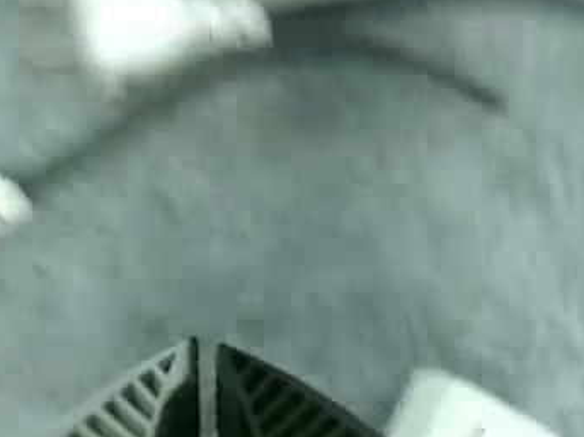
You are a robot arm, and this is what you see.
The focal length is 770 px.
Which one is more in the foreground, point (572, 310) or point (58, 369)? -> Point (58, 369).
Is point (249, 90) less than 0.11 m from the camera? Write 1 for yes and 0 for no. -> 0
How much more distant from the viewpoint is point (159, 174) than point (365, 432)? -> Approximately 0.049 m.
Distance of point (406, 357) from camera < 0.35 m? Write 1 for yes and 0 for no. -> 1
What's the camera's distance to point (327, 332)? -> Approximately 0.158 m.
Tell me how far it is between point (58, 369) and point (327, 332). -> Approximately 0.053 m.
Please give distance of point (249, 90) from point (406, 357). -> Approximately 0.065 m.
